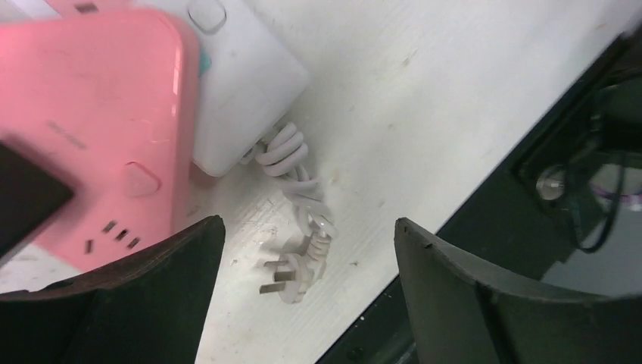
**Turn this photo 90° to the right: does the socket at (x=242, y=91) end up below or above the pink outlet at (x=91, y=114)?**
below

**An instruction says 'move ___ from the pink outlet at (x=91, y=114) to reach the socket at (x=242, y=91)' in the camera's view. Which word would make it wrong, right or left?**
left

